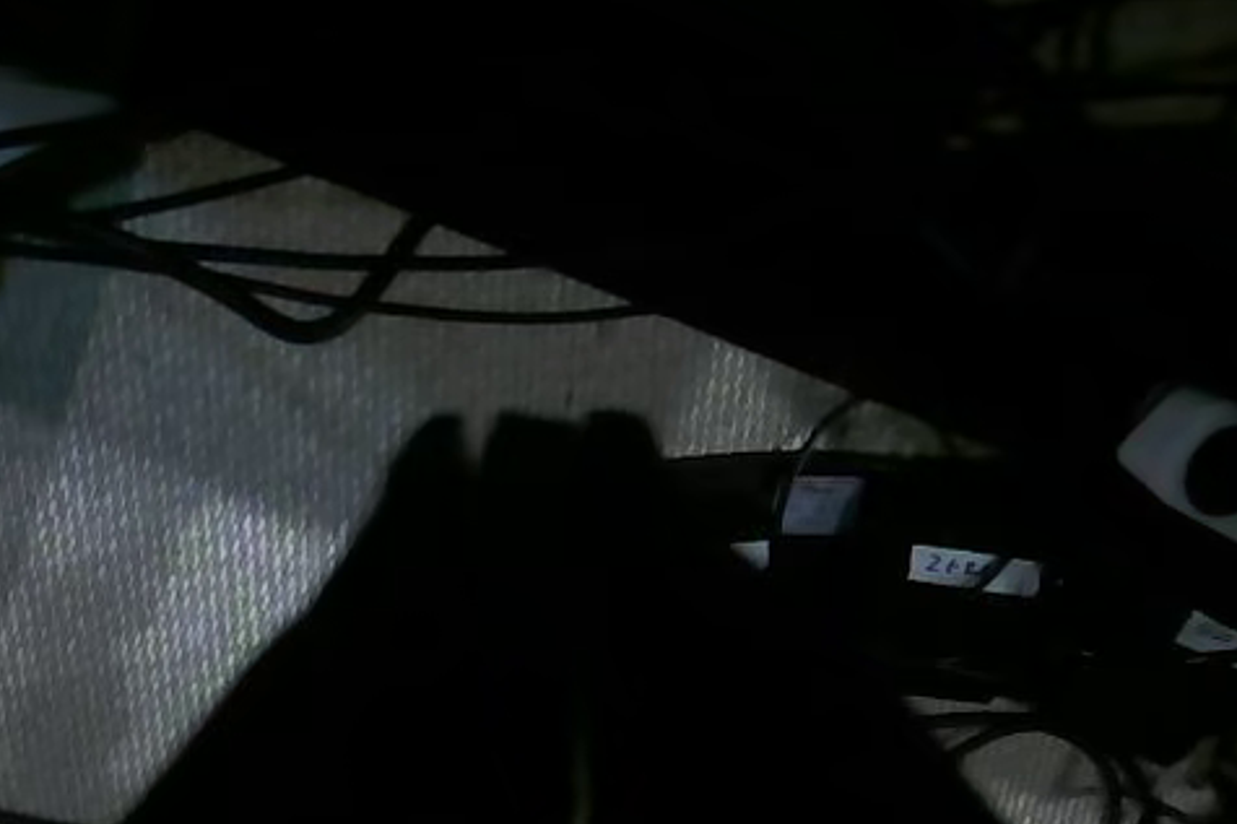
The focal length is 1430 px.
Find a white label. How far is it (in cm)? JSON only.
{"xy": [939, 565], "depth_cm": 65.1}
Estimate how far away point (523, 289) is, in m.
0.56
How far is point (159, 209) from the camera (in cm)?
53.0
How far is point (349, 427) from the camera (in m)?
0.58
